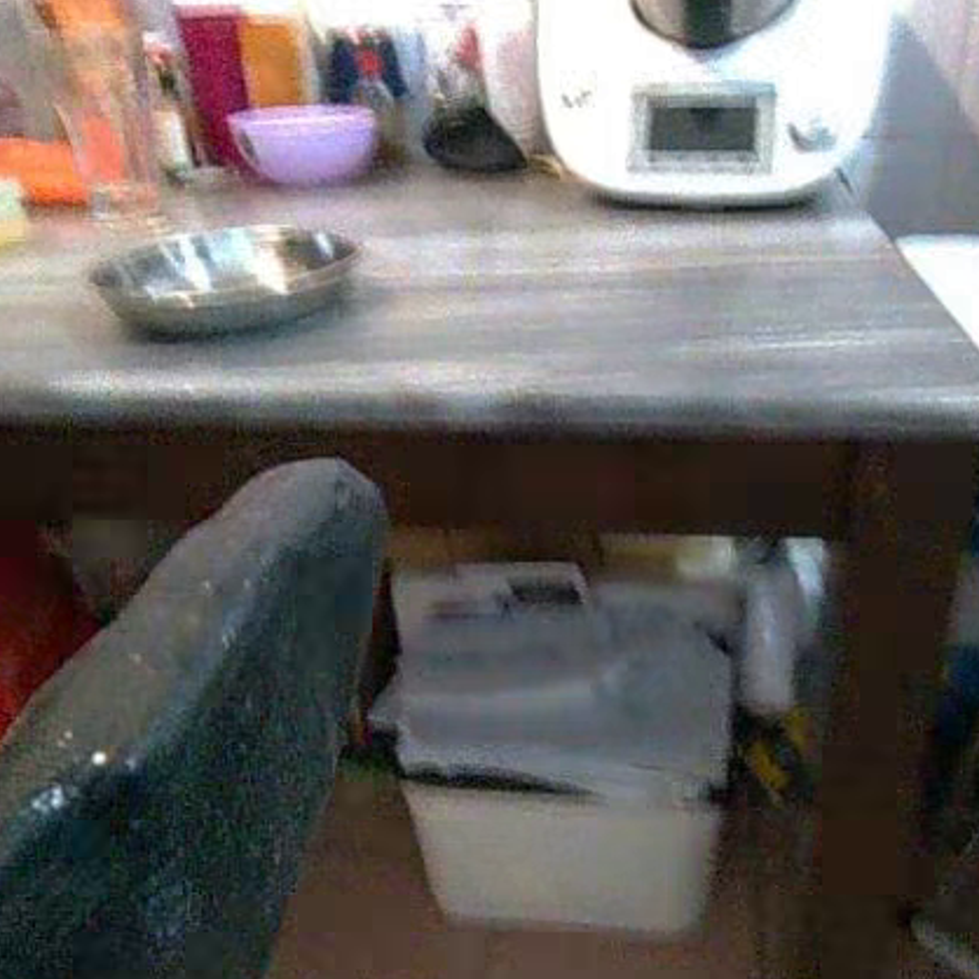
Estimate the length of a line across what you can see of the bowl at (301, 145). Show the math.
True span ≈ 12.9 cm
Edge pixels: (237, 145), (375, 145)
Apparent span = 375 - 237 = 138 px
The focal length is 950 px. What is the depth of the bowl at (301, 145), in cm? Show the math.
Depth = focal length × true span / apparent span = 950 × 12.9 / 138 = 88.8 cm
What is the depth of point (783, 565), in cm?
107.6
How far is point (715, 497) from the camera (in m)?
0.470
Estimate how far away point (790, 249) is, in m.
0.676
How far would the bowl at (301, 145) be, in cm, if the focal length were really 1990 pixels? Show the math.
Depth = focal length × true span / apparent span = 1990 × 12.9 / 138 = 186.0 cm
